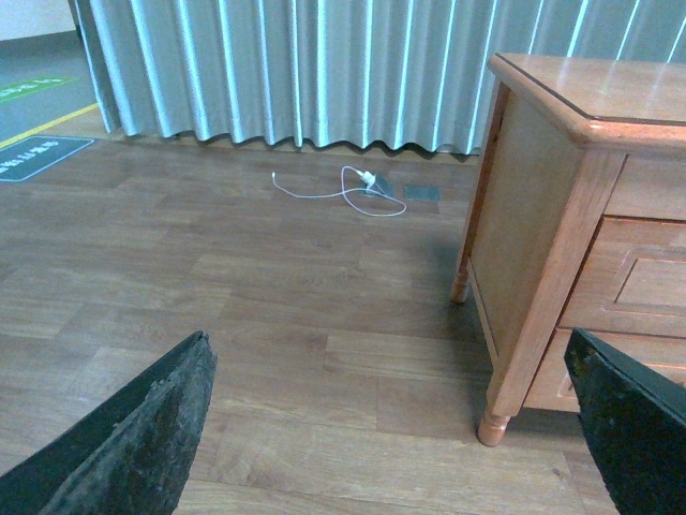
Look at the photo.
Input: How far do the arm's fingertips sit from the wooden nightstand seen at x=575, y=235?
Output: 41.5 centimetres
Input: How much left-right adjustment before the fingers are lined up with the drawer seen at x=651, y=185?
Output: right: 28.7 centimetres
Input: Distance the end effector must still advance to draw level with the drawer seen at x=651, y=185?
Output: 31.2 centimetres
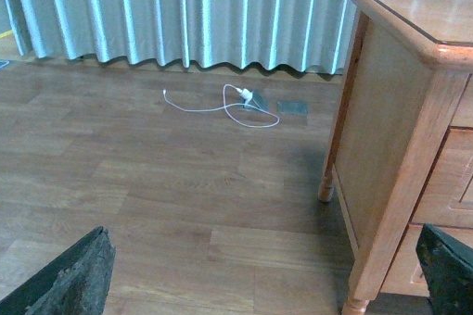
Input: How far do the arm's fingertips sit from the wooden nightstand seen at x=425, y=149?
Output: 41.8 centimetres
